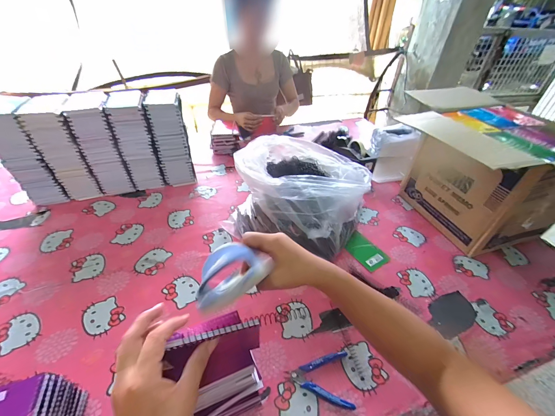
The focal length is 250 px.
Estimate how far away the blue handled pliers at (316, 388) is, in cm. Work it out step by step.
Edges: (290, 373), (355, 408)
Actual size across the line of sight ~ 13.5 cm
Size in the image = sqrt((355 - 290)**2 + (408 - 373)**2) = 74 px
Depth = focal length * actual size / size in the image = 250 * 13.5 / 74 = 45.6 cm
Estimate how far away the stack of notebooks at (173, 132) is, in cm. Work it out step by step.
Edges: (160, 90), (178, 185)
Actual size across the line of sight ~ 32.8 cm
Size in the image = sqrt((178 - 160)**2 + (185 - 90)**2) = 97 px
Depth = focal length * actual size / size in the image = 250 * 32.8 / 97 = 84.5 cm
